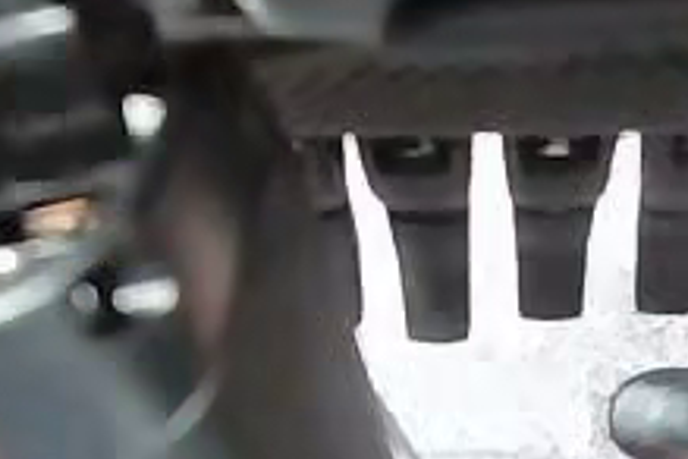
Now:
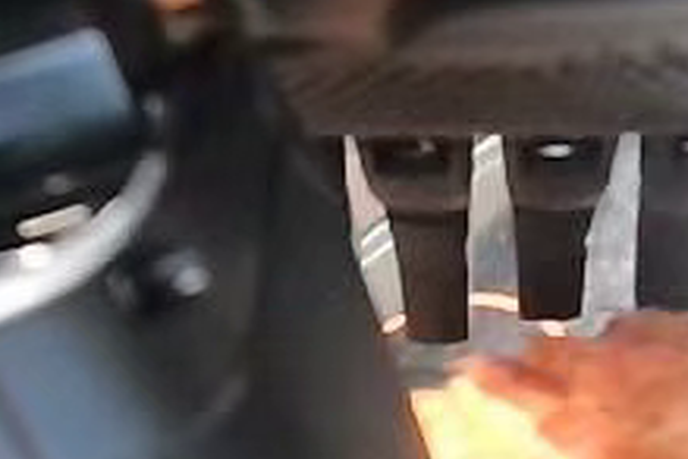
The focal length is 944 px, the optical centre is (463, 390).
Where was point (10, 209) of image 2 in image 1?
on the gripper
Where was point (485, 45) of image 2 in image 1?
on the gripper
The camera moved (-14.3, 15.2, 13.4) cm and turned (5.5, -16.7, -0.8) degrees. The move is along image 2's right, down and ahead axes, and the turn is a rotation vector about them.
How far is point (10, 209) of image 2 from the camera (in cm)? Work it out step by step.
In image 1: it moves with the camera, so can't triangulate
Depth by eye ~ 5.6 cm
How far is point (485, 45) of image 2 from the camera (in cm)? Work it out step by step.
In image 1: it moves with the camera, so can't triangulate
Depth by eye ~ 6.0 cm
